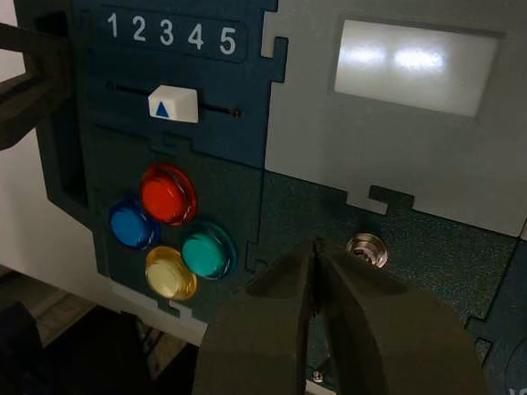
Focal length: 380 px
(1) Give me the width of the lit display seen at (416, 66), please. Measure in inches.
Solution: 1.0
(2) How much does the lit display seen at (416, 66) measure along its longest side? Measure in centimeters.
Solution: 5.1
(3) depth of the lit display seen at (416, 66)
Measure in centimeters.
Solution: 12.9
